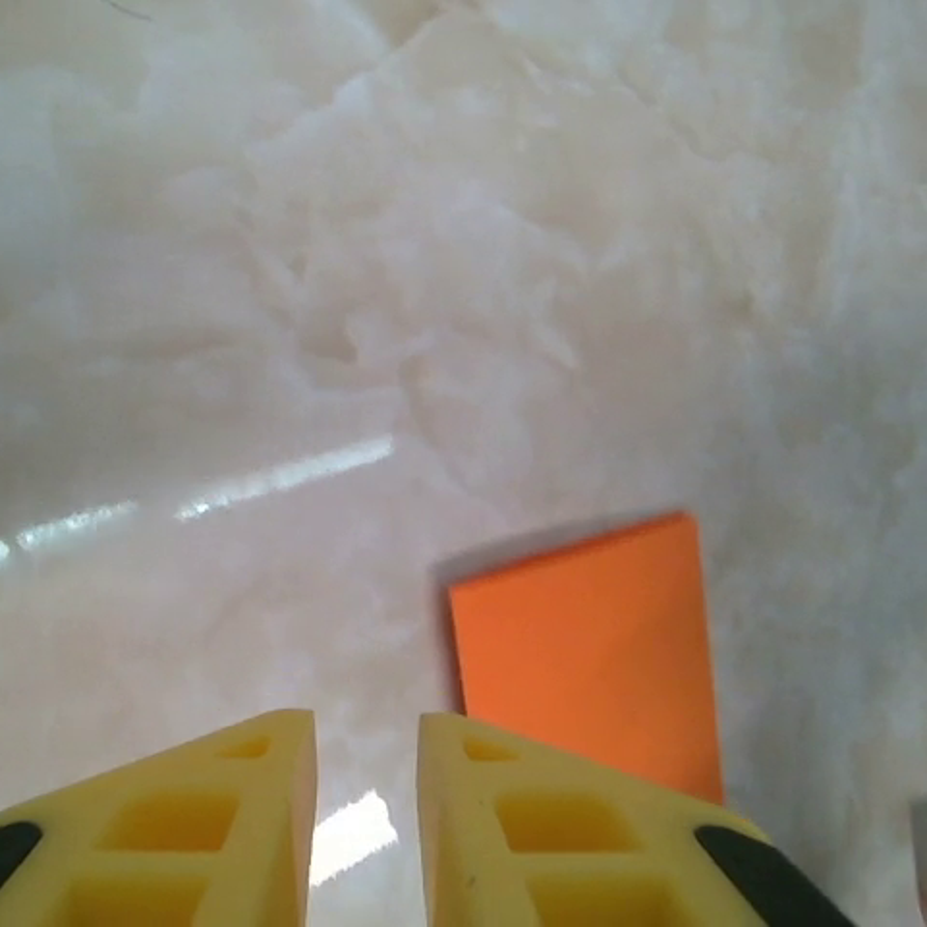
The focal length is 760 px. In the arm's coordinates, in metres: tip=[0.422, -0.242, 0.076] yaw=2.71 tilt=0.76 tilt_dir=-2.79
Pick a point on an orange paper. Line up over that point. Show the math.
Orange paper: pixel (582, 642)
Going straight down, the gripper lands at: (184, 662)
Error right in the picture ~ 0.108 m
Error up in the picture ~ -0.005 m, ignoring height (the point only appears above the landing spot because of the viewpoint)
Picture right, in the arm's axes = (cos(yaw), sin(yaw)) = (cos(2.71), sin(2.71)) = (-0.908, 0.418)
Picture up, in the arm's axes = (-sin(yaw), cos(yaw)) = (-0.418, -0.908)
Move = error right * picture right + error up * picture up = 0.108 * (-0.908, 0.418) + (-0.005) * (-0.418, -0.908) = (-0.096, 0.050) m
Target = tip + move = (0.422, -0.242) + (-0.096, 0.050) = (0.326, -0.192) m
Distance to move = sqrt((-0.096)**2 + 0.050**2) = 0.108 m
Lined up already (within 0.02 m)? 0.108 >= 0.02, so no
